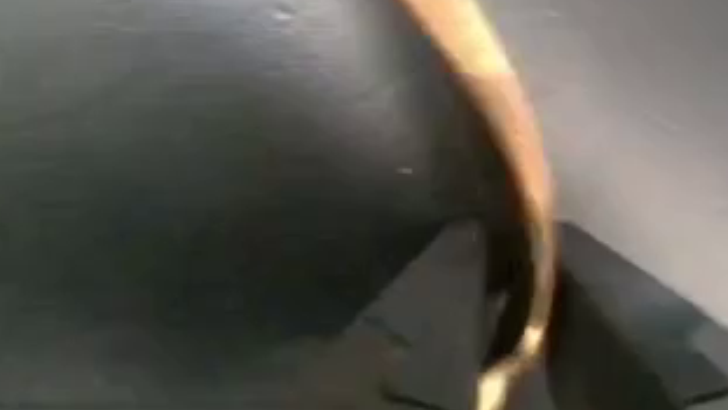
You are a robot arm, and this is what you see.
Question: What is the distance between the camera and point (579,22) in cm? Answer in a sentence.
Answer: The distance from the camera to point (579,22) is 10.3 cm.

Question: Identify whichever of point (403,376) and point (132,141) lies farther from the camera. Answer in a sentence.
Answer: Comparing how far point (403,376) and point (132,141) are from the camera, the farther is point (132,141).

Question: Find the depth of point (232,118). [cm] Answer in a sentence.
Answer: In this image, the depth of point (232,118) is roughly 9.7 cm.

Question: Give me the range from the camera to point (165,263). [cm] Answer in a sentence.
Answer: Point (165,263) has a depth from the camera of 9.9 cm.

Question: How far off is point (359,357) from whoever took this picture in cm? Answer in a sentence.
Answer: The range from the camera to point (359,357) is 6.8 cm.

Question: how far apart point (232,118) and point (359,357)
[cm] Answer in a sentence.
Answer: The segment joining point (232,118) and point (359,357) has a length of 4.1 cm.

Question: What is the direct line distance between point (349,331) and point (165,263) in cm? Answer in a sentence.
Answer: The distance of point (349,331) from point (165,263) is about 3.6 cm.

